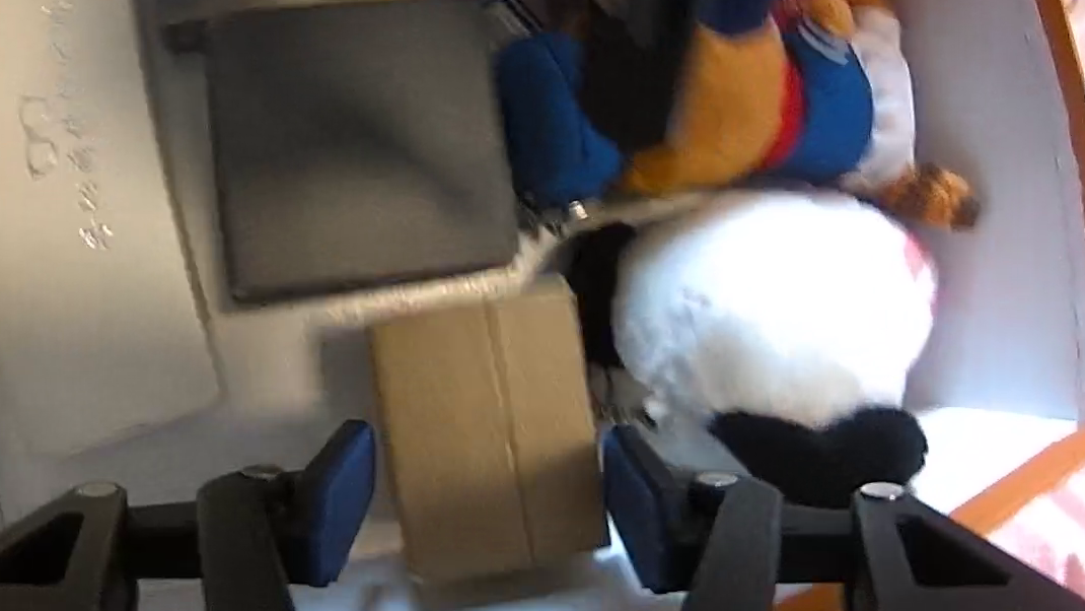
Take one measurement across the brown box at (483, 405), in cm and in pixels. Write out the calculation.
Actual size ≈ 5.2 cm
Edges: (467, 307), (510, 569)
Size in pixels = sqrt((510 - 467)^2 + (569 - 307)^2) = 266 px
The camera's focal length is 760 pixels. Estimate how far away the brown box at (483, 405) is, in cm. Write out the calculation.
Depth = focal length * actual size / size in pixels = 760 * 5.2 / 266 = 14.9 cm
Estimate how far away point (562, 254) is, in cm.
21.6
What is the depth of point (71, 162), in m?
0.174
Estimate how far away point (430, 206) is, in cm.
19.4
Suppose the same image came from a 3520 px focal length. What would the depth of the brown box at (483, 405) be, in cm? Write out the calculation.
Depth = focal length * actual size / size in pixels = 3520 * 5.2 / 266 = 68.8 cm
